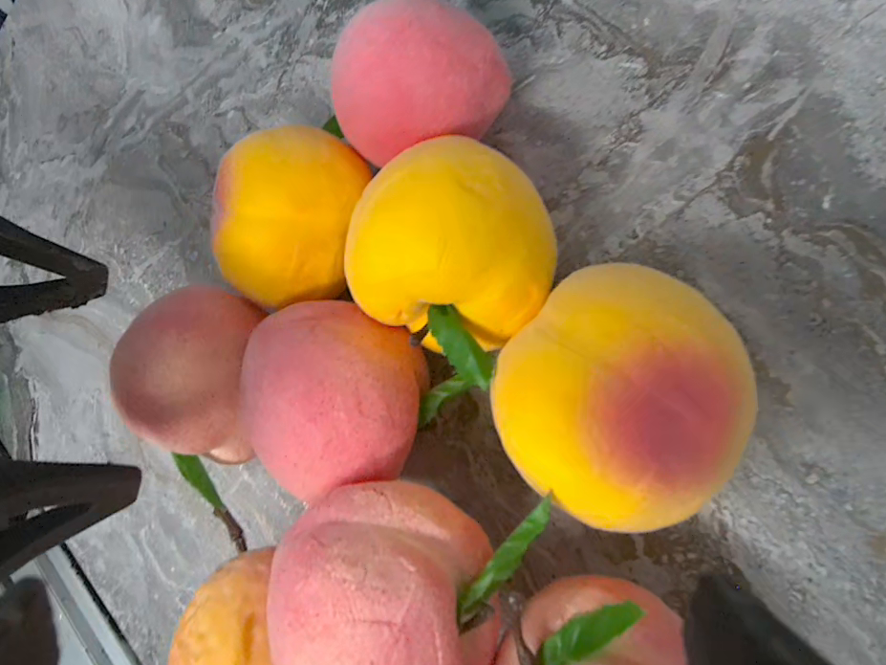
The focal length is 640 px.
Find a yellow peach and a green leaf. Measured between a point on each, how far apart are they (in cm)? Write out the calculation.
Yellow peach: at (625, 377), depth ≈ 18.2 cm
Green leaf: at (516, 544), depth ≈ 19.6 cm
Gap in the image plane ≈ 5.8 cm
Depth gap = 19.6 - 18.2 = 1.4 cm
Straight-line distance = √(gap in the image plane² + depth gap²) = √(5.8² + 1.4²) = 6.0 cm
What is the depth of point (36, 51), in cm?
55.6
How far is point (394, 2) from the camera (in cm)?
27.2
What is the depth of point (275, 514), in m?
0.317
